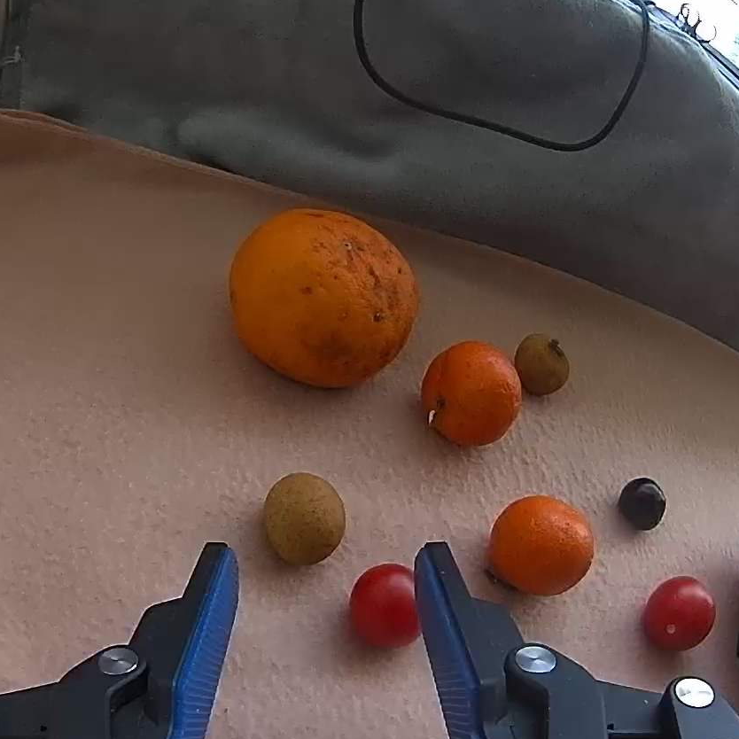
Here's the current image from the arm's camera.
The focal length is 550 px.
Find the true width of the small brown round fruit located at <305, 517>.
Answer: 24 mm.
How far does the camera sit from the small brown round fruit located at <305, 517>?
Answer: 154 mm.
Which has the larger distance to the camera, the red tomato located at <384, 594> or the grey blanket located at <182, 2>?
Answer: The grey blanket.
